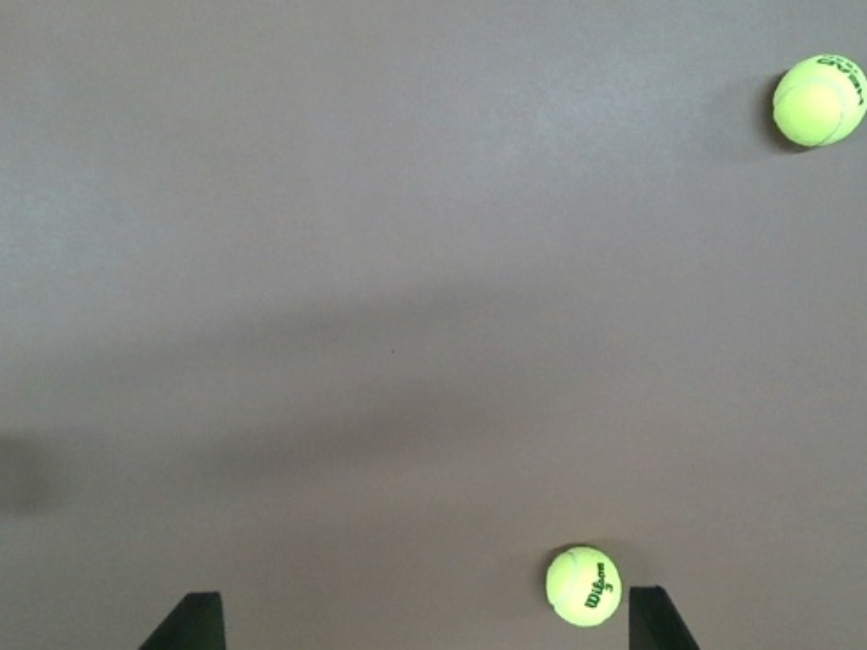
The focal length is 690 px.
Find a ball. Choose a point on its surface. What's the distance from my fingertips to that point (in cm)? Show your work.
Where the fingertips would meet: at (427, 599), depth ≈ 16.4 cm
Ball: at (821, 96), depth ≈ 50.7 cm
Ahead = object depth - fingertip depth = 50.7 - 16.4 = 34.3 cm
Right of the fingertips ≈ 27.0 cm
Down from the fingertips ≈ -24.8 cm
Total distance = √(ahead² + right² + down²) = √(34.3² + 27.0² + (-24.8)²) = 50.2 cm
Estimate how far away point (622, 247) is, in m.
0.592
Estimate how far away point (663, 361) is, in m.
0.613
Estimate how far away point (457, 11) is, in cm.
55.4
